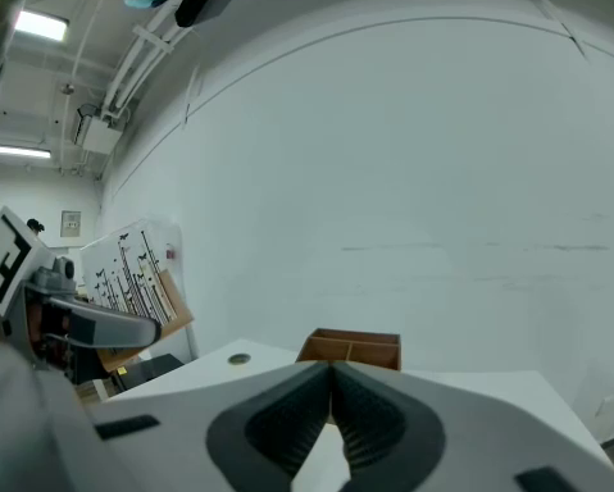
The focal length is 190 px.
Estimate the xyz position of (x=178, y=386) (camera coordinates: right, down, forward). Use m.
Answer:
(-0.318, 0.326, 0.354)

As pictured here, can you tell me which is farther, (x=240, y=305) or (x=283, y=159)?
(x=240, y=305)

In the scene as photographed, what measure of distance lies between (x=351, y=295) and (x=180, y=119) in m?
1.90

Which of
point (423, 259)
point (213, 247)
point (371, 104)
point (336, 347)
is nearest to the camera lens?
point (336, 347)

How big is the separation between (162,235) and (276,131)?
96.9 cm

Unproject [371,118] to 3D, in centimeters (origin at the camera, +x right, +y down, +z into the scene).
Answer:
(22.5, -47.6, 63.0)

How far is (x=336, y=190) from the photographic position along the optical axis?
68.0 centimetres

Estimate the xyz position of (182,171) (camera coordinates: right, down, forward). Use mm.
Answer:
(-879, -539, 1232)

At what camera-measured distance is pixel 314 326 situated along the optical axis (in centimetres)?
69.6

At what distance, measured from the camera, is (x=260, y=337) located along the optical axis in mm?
829

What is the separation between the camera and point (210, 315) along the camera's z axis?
101.6 centimetres

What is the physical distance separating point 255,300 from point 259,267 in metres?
0.15

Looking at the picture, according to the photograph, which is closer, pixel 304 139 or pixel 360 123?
pixel 360 123

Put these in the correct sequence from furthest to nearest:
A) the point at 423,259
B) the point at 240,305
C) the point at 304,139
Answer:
the point at 240,305
the point at 304,139
the point at 423,259

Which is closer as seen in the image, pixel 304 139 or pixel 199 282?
pixel 304 139

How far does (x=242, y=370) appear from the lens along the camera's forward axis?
44.1 centimetres

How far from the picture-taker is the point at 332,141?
698 mm

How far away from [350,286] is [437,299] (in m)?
0.29

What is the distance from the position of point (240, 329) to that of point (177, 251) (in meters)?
0.73

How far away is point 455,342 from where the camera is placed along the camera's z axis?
0.46 metres

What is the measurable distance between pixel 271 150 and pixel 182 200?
0.77 metres

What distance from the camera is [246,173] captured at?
2.965 ft

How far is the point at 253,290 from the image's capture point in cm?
85.1
